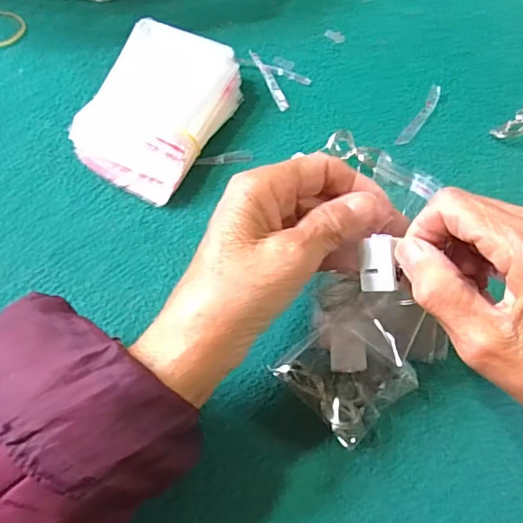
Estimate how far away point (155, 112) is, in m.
0.337
